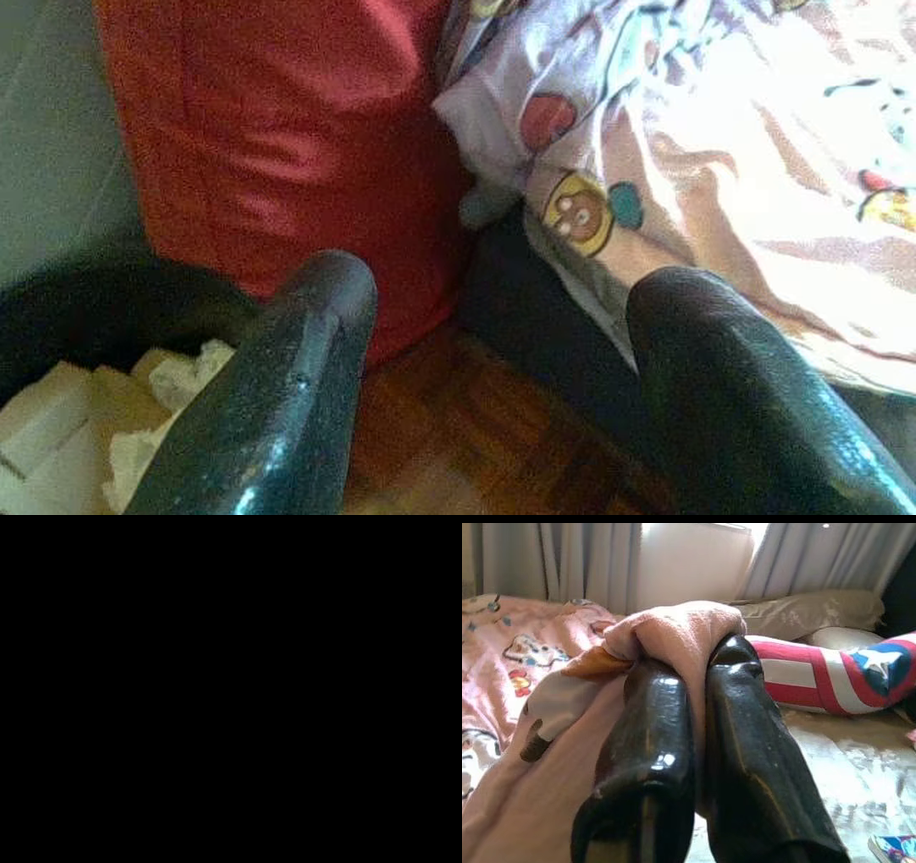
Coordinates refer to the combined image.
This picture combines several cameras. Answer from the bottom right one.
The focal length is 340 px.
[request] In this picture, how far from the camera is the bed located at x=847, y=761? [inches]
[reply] Looks like 36.6 in.
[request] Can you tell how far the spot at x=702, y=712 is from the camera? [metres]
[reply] Somewhere near 0.070 m.
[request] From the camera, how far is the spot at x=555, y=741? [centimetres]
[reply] The camera is 11.0 cm from the spot at x=555, y=741.
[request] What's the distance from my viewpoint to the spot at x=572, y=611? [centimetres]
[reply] Maybe 130.5 cm.
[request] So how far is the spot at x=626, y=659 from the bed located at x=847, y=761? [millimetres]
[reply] They're about 966 mm apart.
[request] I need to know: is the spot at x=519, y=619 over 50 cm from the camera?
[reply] Yes
